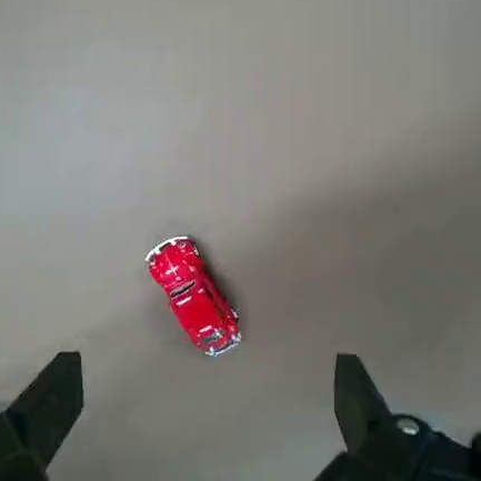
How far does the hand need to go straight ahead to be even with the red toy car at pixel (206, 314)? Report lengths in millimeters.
220
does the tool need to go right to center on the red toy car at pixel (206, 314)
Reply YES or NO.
NO
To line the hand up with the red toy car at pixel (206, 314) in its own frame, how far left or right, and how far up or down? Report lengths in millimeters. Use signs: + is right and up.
-20, -61
